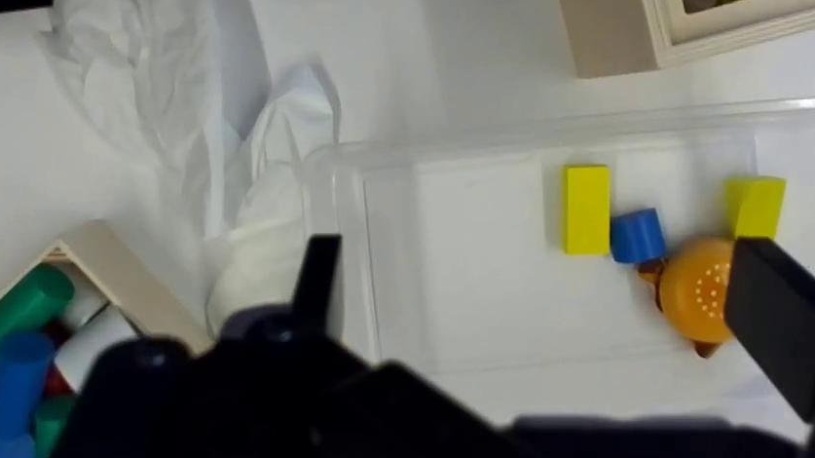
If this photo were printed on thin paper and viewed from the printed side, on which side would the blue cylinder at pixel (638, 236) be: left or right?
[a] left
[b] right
b
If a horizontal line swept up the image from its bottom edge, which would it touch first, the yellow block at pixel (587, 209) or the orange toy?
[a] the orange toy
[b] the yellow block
a
